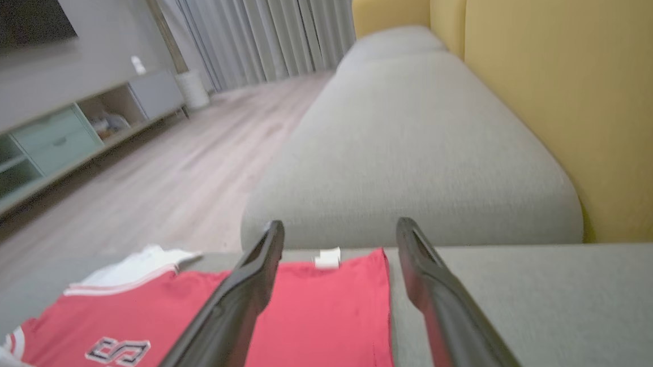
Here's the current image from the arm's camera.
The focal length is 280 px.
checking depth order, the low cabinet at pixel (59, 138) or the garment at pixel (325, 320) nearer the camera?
That's the garment.
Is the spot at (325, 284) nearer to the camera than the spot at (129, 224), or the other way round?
The spot at (325, 284), I think.
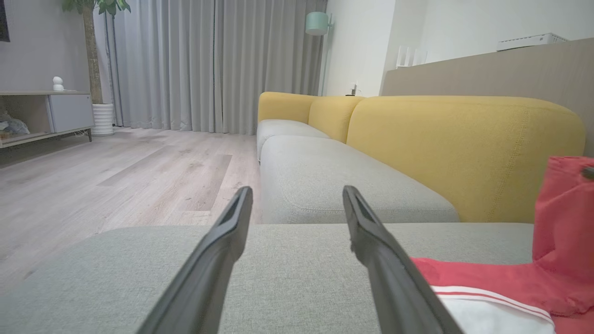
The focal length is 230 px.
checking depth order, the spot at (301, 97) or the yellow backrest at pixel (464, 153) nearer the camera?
That's the yellow backrest at pixel (464, 153).
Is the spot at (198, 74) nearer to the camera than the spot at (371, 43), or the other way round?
The spot at (371, 43), I think.
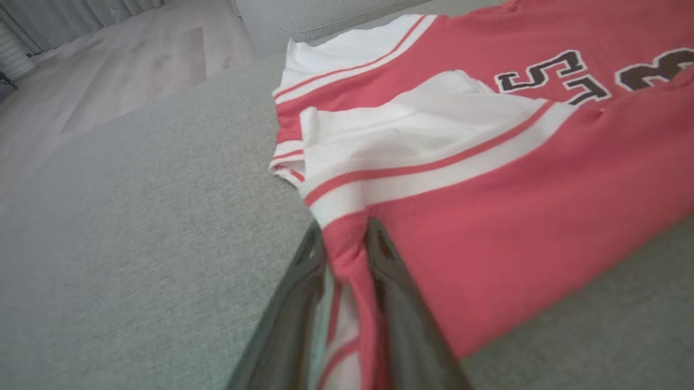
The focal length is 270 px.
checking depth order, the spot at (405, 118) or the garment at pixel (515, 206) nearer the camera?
That's the garment at pixel (515, 206).
